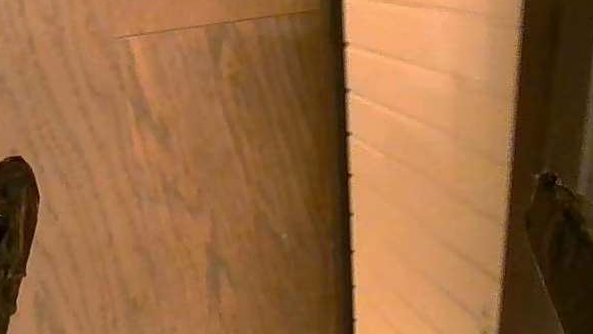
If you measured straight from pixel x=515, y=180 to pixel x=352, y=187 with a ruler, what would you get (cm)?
That's roughly 14.1 cm.
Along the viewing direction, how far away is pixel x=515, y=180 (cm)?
Approximately 19.4 cm.
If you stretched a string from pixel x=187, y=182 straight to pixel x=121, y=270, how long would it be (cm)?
Approximately 7.3 cm.
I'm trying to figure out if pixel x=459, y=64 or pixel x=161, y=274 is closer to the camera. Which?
Pixel x=459, y=64 is the nearer one.
